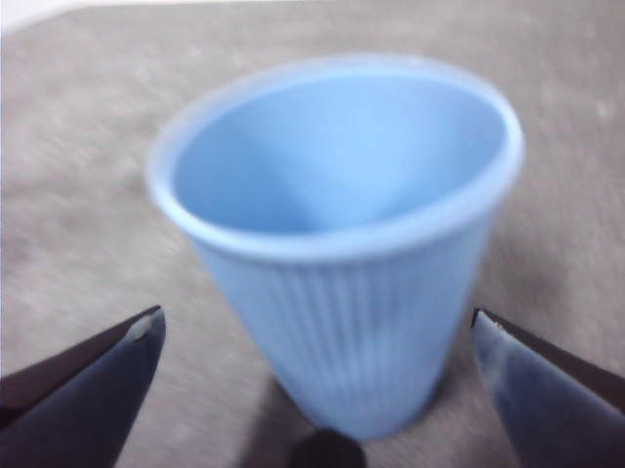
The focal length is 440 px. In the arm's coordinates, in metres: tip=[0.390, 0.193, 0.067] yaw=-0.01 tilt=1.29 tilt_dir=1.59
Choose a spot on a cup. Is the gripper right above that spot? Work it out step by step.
Cup: at (335, 187)
Spot straight below the gripper: (332, 409)
Offset right in the picture ≈ 0.008 m
Offset up in the picture ≈ 0.039 m
Picture right, in the arm's axes = (cos(yaw), sin(yaw)) = (cos(-0.01), sin(-0.01)) = (1.000, -0.010)
Picture up, in the arm's axes = (-sin(yaw), cos(yaw)) = (0.010, 1.000)
Move = offset right × picture right + offset up × picture up = 0.008 × (1.000, -0.010) + 0.039 × (0.010, 1.000) = (0.008, 0.039) m
New position = tip + move = (0.390, 0.193) + (0.008, 0.039) = (0.398, 0.232) m
Distance to move = √(0.008² + 0.039²) = 0.040 m
Lined up (within 0.02 m)? 0.040 ≥ 0.02, so no
